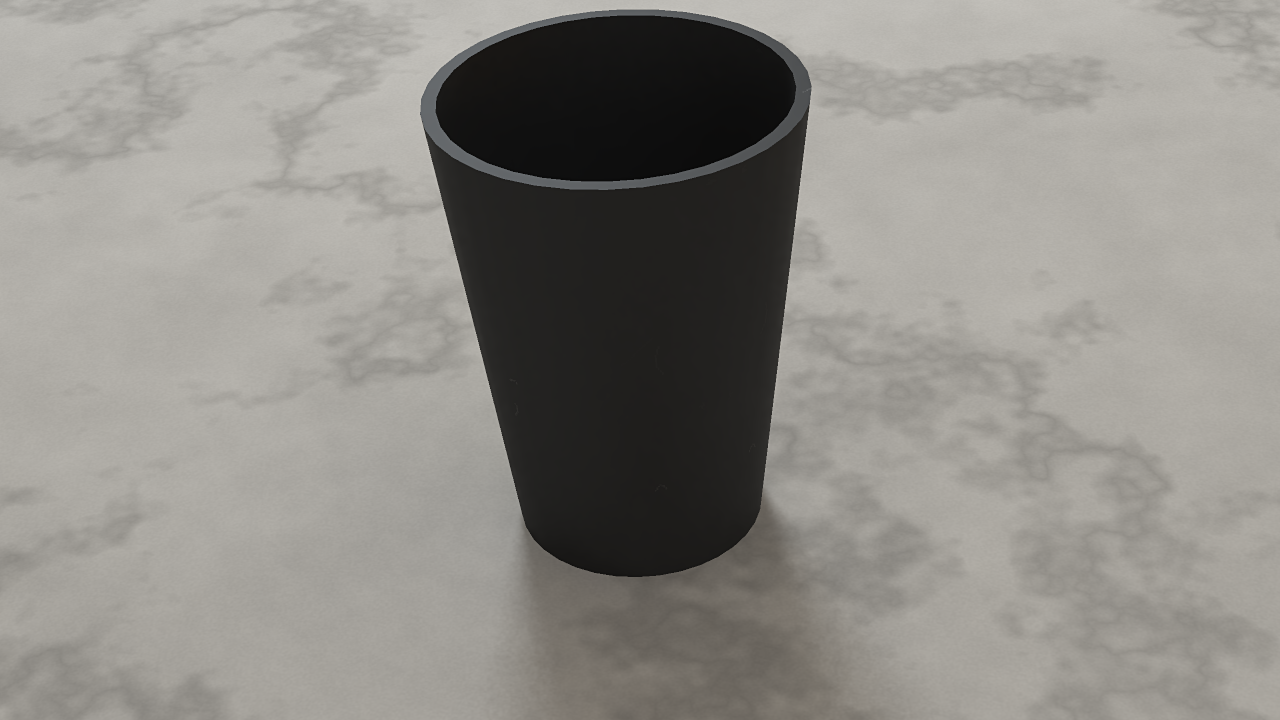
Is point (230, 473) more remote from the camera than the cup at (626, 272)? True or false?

True.

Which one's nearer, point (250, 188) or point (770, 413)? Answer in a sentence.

Of point (250, 188) and point (770, 413), the lower depth value goes to point (770, 413).

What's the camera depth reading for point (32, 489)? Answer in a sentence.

From the viewpoint of this photo, point (32, 489) is 474 mm away.

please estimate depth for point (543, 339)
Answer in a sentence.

Relative to the camera, point (543, 339) sits at a depth of 399 mm.

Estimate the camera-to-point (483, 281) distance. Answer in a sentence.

The z-distance from the camera to point (483, 281) is 401 mm.

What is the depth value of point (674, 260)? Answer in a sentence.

The distance between the lens and point (674, 260) is 383 mm.

